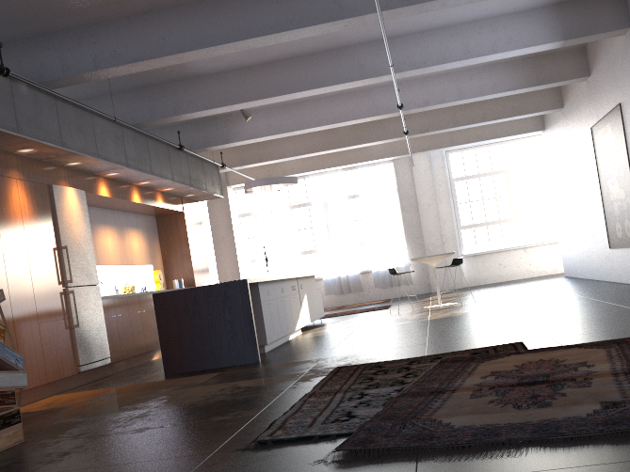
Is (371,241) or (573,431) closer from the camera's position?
(573,431)

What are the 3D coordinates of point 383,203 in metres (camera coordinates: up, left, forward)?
(0.88, -1.88, 22.98)

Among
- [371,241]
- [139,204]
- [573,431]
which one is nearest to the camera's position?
[573,431]

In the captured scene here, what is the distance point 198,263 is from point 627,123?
25.6ft

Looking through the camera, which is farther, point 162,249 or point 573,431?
point 162,249

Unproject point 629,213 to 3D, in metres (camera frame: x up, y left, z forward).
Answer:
(0.33, -4.73, 12.72)

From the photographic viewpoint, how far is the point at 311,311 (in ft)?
47.7

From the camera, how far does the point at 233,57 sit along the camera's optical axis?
11.4 metres

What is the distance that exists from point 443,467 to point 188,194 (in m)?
12.2

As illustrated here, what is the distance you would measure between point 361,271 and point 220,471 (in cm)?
1932

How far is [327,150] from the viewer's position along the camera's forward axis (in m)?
17.6

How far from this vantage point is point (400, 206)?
75.5 ft

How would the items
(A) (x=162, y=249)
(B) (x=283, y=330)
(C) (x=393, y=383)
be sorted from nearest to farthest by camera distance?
(C) (x=393, y=383) < (B) (x=283, y=330) < (A) (x=162, y=249)

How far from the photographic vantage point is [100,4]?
8638 millimetres

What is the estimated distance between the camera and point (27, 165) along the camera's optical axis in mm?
9450

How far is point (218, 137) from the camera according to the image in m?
15.0

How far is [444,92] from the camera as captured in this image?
47.3 ft

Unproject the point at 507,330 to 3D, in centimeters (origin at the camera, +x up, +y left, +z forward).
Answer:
(-99, -201, 873)

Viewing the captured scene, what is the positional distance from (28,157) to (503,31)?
20.9ft

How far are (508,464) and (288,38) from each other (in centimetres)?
672

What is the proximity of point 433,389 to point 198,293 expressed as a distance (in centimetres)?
479

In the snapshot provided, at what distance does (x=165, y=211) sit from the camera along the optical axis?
1469cm

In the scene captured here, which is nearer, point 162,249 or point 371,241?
point 162,249
